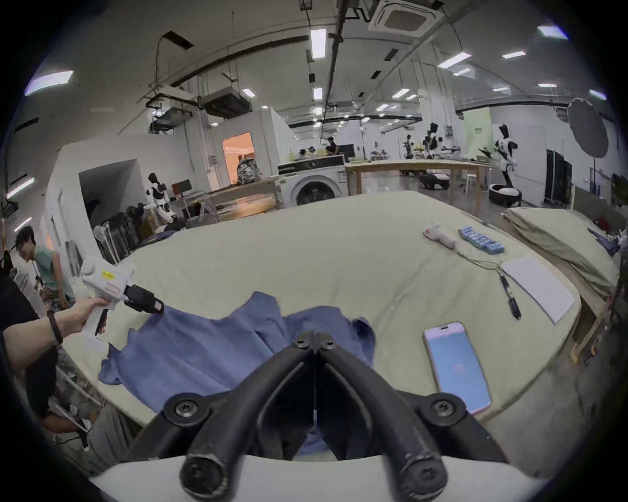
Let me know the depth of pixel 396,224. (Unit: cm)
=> Close to 62.8 centimetres.
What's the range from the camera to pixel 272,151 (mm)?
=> Somewhere near 5700 millimetres.
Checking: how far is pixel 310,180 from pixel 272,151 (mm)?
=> Estimated: 5212 millimetres.
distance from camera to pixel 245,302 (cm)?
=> 39.0 centimetres.
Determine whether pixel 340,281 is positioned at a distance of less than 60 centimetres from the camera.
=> yes
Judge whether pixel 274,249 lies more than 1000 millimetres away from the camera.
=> no
